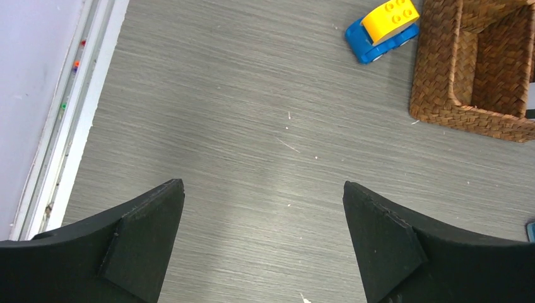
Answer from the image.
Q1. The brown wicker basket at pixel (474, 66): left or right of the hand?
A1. right

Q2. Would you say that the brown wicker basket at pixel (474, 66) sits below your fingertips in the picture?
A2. no

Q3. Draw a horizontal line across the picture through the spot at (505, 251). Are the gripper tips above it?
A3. yes

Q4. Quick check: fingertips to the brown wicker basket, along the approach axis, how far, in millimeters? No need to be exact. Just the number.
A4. 272

